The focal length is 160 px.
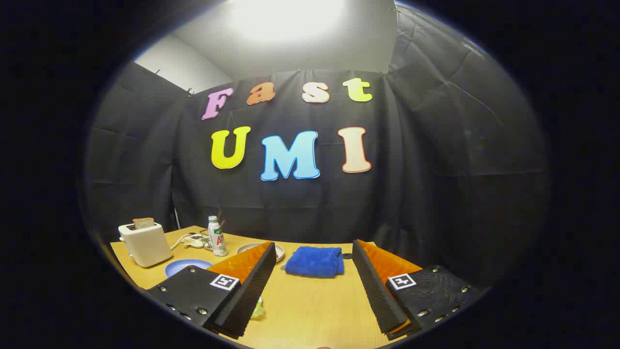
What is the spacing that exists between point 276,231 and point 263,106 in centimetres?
94.2

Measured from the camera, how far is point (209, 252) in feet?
1.774

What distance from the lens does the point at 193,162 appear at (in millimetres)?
943

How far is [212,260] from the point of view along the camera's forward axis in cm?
47.8

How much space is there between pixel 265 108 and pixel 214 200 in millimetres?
797

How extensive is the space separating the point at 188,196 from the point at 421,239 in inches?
60.96

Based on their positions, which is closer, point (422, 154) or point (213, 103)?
point (422, 154)

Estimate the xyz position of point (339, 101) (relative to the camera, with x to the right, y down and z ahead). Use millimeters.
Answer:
(161, -592, 902)

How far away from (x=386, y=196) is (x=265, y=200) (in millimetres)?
695

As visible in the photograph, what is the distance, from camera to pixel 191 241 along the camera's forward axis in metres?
0.567

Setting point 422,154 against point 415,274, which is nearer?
point 415,274

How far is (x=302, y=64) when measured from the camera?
1.025 meters

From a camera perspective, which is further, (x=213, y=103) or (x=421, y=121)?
(x=213, y=103)

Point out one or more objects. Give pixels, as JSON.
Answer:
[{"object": "greens", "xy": [258, 309]}, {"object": "toaster", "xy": [145, 242]}, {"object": "tabletop", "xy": [310, 310]}]

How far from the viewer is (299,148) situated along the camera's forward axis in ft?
2.925

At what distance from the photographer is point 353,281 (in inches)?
15.84

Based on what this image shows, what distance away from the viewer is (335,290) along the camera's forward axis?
36.5cm

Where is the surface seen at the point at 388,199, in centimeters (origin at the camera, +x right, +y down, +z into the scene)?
(41.7, 12.2, 82.6)
